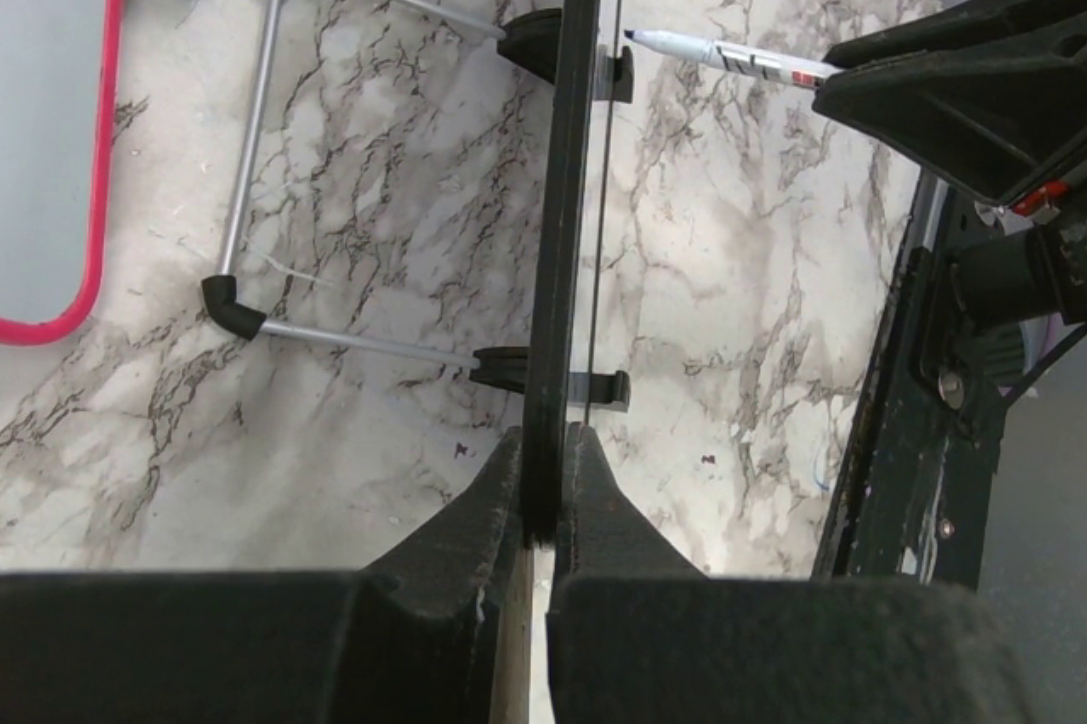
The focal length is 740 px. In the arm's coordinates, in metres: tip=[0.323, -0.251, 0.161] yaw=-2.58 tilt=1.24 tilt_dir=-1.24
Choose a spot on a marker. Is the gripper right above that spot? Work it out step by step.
Marker: at (752, 62)
Spot straight below the gripper: (344, 504)
Offset right in the picture ~ 0.102 m
Offset up in the picture ~ 0.154 m
Picture right, in the arm's axes = (cos(yaw), sin(yaw)) = (cos(-2.58), sin(-2.58)) = (-0.846, -0.533)
Picture up, in the arm's axes = (-sin(yaw), cos(yaw)) = (0.533, -0.846)
Move = offset right * picture right + offset up * picture up = 0.102 * (-0.846, -0.533) + 0.154 * (0.533, -0.846) = (-0.004, -0.185) m
Target = tip + move = (0.323, -0.251) + (-0.004, -0.185) = (0.319, -0.436) m
Length of the move = sqrt((-0.004)**2 + (-0.185)**2) = 0.185 m
Lined up (within 0.02 m)? 0.185 >= 0.02, so no
